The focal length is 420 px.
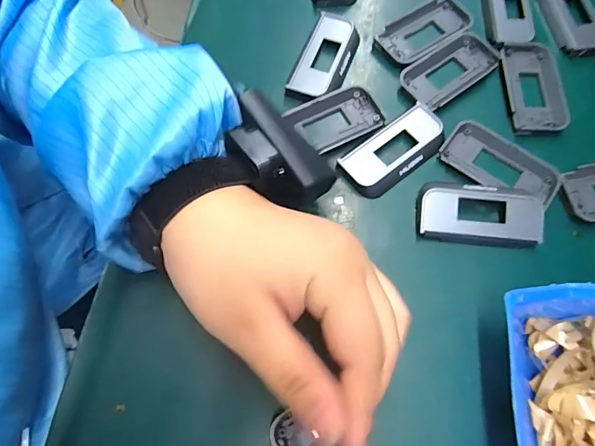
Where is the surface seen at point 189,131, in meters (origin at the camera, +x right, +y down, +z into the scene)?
(-0.050, -0.042, 0.196)

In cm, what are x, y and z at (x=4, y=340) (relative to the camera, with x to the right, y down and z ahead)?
(-13.1, 5.2, 19.4)

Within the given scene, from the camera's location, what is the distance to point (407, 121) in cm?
28.2

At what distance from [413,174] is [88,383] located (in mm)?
230

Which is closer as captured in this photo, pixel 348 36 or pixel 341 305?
pixel 341 305

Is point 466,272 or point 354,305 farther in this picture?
point 466,272

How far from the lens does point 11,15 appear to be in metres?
0.233

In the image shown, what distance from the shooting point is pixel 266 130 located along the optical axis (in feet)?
0.750

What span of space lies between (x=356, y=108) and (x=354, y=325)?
172 millimetres

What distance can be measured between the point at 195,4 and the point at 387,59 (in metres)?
0.163

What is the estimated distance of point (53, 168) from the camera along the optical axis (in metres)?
0.227

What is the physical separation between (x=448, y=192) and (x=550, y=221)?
7.1 cm

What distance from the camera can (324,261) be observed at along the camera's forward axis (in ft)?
0.573

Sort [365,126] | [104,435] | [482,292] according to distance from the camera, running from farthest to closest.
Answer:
[365,126] > [482,292] > [104,435]

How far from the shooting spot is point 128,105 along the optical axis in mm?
203

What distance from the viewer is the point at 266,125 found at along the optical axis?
229 mm

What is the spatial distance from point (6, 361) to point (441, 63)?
1.045ft

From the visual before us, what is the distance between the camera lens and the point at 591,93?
300mm

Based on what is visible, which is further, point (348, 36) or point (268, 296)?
point (348, 36)

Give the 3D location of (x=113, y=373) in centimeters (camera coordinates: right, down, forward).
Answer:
(-10.1, 8.3, 23.6)

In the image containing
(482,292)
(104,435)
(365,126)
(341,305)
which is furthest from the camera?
(365,126)

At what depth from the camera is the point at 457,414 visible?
0.233 metres

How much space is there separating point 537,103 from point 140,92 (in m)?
0.265
